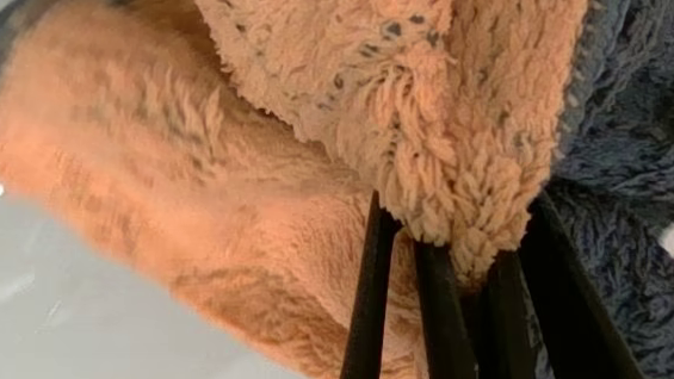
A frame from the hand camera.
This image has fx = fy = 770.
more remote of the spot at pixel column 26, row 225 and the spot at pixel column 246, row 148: the spot at pixel column 26, row 225
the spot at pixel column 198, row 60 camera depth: 131 mm
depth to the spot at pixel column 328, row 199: 129 mm
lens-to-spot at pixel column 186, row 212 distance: 136 mm
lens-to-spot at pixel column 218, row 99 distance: 127 mm
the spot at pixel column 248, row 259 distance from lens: 141 mm
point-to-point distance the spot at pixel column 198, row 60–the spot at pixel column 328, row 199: 32 mm
